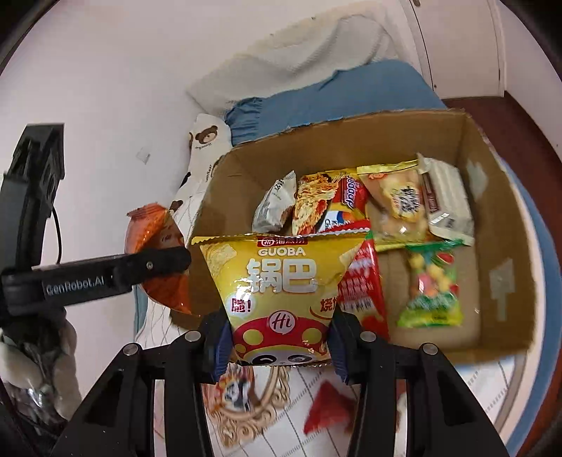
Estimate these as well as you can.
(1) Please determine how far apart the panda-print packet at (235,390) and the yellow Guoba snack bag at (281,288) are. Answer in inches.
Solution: About 9.0 inches.
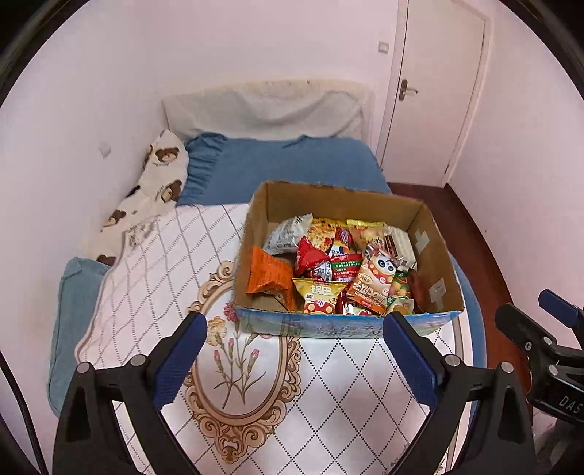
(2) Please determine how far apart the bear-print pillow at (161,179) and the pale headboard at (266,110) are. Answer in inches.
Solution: About 33.1 inches.
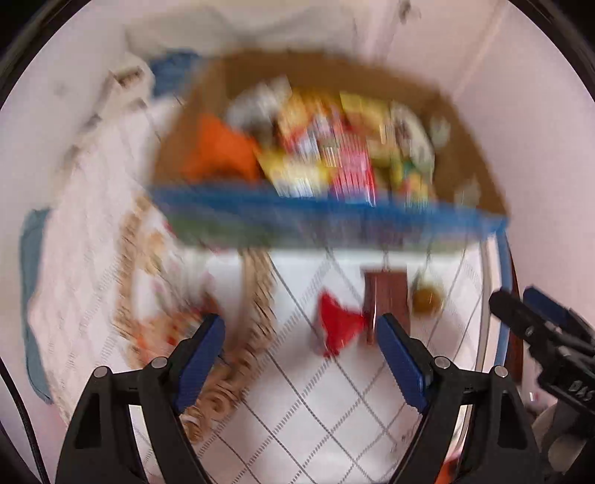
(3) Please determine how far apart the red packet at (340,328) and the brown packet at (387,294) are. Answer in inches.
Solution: About 2.5 inches.
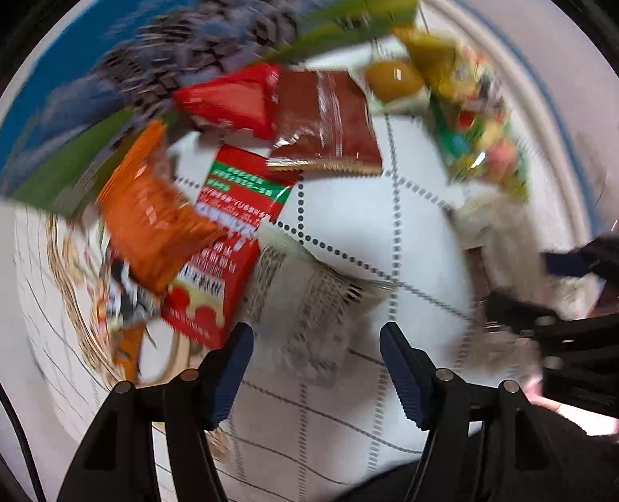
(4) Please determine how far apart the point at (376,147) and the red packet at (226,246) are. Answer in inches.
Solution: About 4.7 inches.
